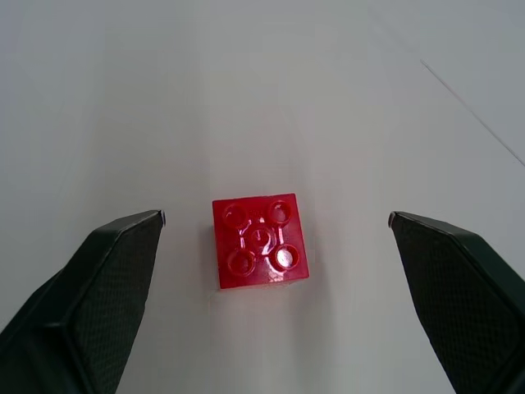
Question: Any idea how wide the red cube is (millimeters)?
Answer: 29

